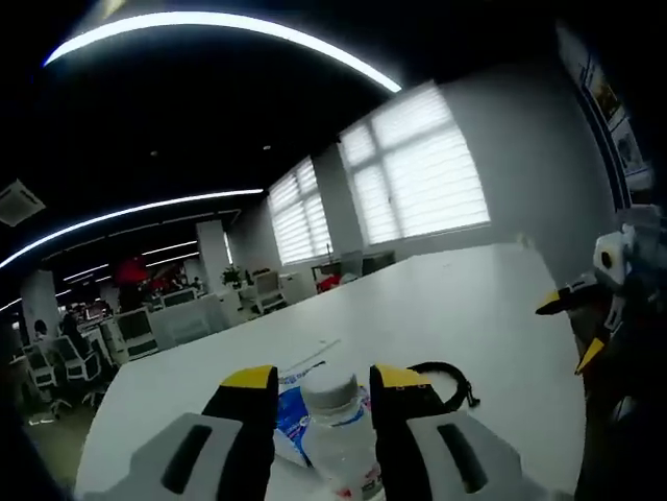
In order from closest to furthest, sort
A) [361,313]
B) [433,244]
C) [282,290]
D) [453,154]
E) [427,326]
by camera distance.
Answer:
[427,326] → [361,313] → [453,154] → [433,244] → [282,290]

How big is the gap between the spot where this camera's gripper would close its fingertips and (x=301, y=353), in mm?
479

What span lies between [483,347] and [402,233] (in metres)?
2.35

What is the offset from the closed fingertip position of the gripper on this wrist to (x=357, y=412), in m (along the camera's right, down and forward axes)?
(0.018, 0.031, -0.022)

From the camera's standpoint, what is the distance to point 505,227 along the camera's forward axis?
157.7 centimetres

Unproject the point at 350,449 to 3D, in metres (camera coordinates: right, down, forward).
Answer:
(0.012, 0.106, 0.094)

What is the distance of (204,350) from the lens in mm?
712

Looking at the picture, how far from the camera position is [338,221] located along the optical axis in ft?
10.91

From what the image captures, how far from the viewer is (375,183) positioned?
2.66 meters

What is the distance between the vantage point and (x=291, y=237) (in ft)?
14.65

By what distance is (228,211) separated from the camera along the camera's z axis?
5.16 meters

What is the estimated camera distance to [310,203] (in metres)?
3.80

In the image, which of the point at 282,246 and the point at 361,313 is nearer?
the point at 361,313

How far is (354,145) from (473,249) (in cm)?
218.2

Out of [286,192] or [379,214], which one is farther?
[286,192]

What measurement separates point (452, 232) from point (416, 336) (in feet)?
6.47

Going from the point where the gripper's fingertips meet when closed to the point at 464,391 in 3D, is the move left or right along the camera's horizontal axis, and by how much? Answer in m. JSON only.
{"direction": "right", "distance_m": 0.200}

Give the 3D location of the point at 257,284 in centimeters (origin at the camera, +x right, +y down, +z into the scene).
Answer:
(-105.8, 27.9, 314.7)

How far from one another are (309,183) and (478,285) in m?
3.51

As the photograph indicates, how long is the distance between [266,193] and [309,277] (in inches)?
98.53

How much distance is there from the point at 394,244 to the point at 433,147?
4.188ft

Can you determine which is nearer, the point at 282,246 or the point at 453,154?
the point at 453,154

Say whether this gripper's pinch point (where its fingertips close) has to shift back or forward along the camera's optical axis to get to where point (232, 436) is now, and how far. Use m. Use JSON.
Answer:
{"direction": "back", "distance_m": 0.076}

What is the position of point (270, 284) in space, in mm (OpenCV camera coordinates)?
(-897, 287, 3271)

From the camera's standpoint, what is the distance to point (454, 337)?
41.2cm

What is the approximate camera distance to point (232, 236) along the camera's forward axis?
6.26 metres

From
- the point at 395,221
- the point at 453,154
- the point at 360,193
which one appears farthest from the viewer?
the point at 360,193
